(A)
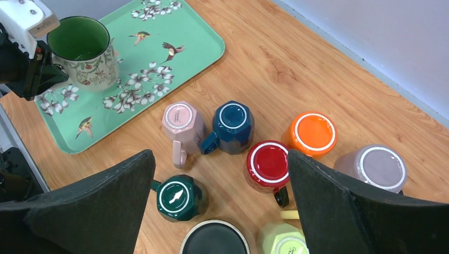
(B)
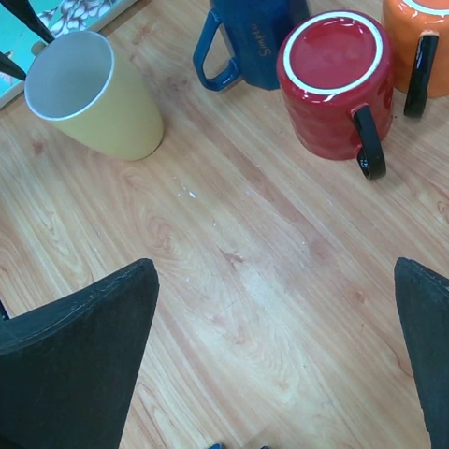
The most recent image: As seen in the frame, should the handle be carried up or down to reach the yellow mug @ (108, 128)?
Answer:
down
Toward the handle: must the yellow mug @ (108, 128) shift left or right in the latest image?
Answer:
right
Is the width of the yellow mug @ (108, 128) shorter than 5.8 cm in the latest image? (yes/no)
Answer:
no
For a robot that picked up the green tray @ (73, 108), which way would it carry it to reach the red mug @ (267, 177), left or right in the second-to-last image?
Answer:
right
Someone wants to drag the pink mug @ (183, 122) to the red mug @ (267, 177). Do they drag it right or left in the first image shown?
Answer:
right
